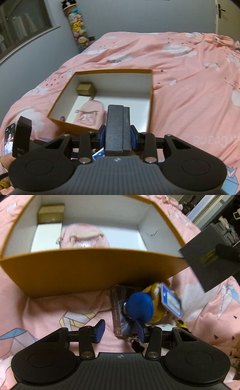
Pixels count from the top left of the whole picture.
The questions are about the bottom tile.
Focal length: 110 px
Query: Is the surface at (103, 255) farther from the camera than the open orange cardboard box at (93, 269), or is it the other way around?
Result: The open orange cardboard box at (93, 269).
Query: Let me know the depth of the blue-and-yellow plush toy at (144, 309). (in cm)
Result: 13.4 centimetres.
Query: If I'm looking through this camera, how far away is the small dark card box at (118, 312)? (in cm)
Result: 16.8 centimetres.
